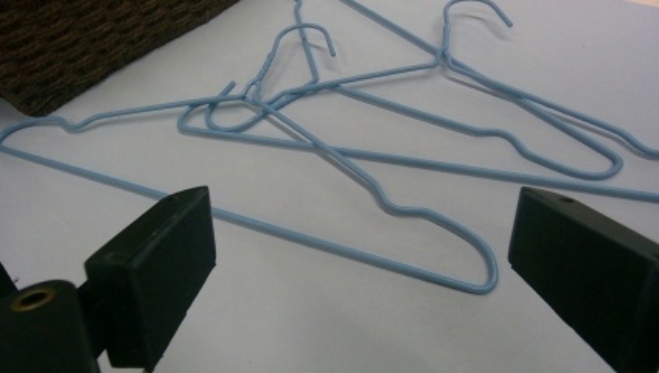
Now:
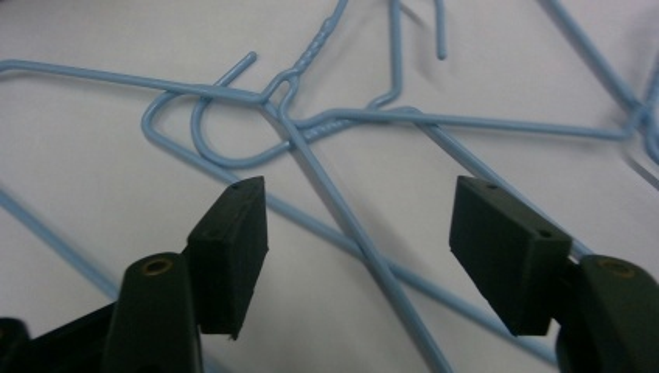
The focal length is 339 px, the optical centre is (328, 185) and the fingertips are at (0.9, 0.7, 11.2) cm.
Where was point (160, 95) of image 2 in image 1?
[185, 109]
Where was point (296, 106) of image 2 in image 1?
[262, 96]
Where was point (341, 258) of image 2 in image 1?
[303, 157]
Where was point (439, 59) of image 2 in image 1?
[332, 56]
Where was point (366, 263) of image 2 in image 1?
[319, 153]
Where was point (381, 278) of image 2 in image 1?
[331, 157]
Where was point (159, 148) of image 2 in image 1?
[188, 135]
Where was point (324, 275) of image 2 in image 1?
[296, 164]
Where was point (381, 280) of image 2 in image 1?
[331, 158]
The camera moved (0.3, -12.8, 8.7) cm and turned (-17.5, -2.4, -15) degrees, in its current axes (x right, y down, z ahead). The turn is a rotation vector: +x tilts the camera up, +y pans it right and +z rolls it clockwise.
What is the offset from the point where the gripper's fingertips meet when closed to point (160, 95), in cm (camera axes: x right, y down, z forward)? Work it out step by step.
In image 1: (185, 109)
Lens distortion: small
Without the rotation = (185, 109) rotated by (17.5, 2.4, 15) degrees = (224, -48)
Parallax in y = -48 − 95 = -143 px
Pixels from centre = -48 − 185 = -233 px
Depth = (focal length × move down − pixels from centre × move ahead) ÷ parallax = (339 × (-12.8) − (-233) × 8.7) ÷ (-143) = (-4339.2 − (-2027.1)) ÷ (-143) = -2312.1 ÷ (-143) = 16.2 cm
Right of the camera = (x − centre x) × depth ÷ focal length = (160 − 328) × 16.2 ÷ 339 = -8.0 cm
Down from the camera = (y − centre y) × depth ÷ focal length = (95 − 185) × 16.2 ÷ 339 = -4.3 cm
From the fingertips = (right, down, depth) − fingertips = (-8.0, -4.3, 16.2) − (0.9, 0.7, 11.2) = (-8.9, -5.0, 5.0) cm
Would the fingertips close on that exact spot? no
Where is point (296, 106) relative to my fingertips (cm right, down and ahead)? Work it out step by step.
In image 1: (262, 96)
Lens distortion: small
Without the rotation = (262, 96) rotated by (17.5, 2.4, 15) degrees = (312, -42)
Parallax in y = -42 − 106 = -148 px
Pixels from centre = -42 − 185 = -227 px
Depth = (focal length × move down − pixels from centre × move ahead) ÷ parallax = (339 × (-12.8) − (-227) × 8.7) ÷ (-148) = (-4339.2 − (-1974.9)) ÷ (-148) = -2364.3 ÷ (-148) = 16.0 cm
Right of the camera = (x − centre x) × depth ÷ focal length = (296 − 328) × 16.0 ÷ 339 = -1.5 cm
Down from the camera = (y − centre y) × depth ÷ focal length = (106 − 185) × 16.0 ÷ 339 = -3.7 cm
From the fingertips = (right, down, depth) − fingertips = (-1.5, -3.7, 16.0) − (0.9, 0.7, 11.2) = (-2.4, -4.4, 4.8) cm
Would the fingertips close on that exact spot? no
